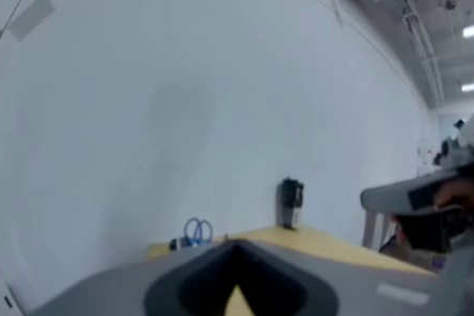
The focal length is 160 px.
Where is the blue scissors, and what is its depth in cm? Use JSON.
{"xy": [197, 239], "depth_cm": 36.1}
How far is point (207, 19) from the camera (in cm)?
48.9
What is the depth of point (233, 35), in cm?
53.2
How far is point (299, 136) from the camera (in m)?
0.656
